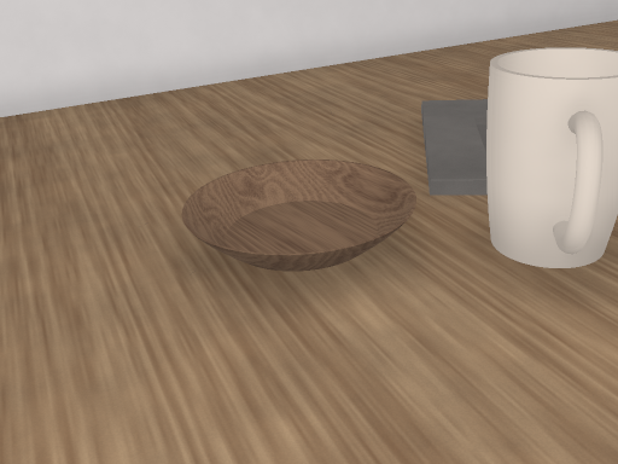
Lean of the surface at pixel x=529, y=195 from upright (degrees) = 5
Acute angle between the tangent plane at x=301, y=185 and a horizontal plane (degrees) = 42
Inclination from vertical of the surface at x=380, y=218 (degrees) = 51
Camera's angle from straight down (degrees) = 64
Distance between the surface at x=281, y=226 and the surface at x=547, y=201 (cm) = 15.2
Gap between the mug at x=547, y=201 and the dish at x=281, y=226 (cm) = 3.8
